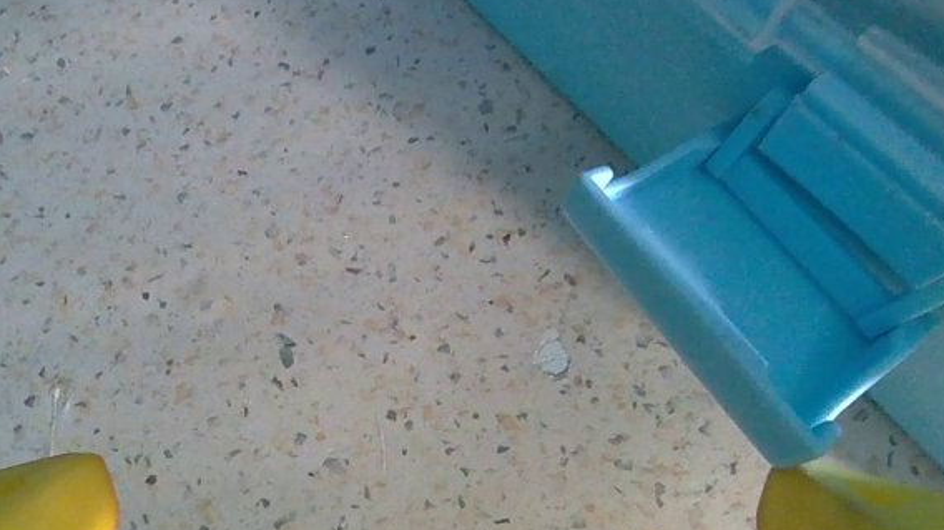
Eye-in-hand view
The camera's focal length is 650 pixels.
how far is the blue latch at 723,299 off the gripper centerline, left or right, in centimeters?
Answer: 4.3cm to the right
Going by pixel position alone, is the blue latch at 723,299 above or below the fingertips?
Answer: above
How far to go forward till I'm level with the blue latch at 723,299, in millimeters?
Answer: 17mm
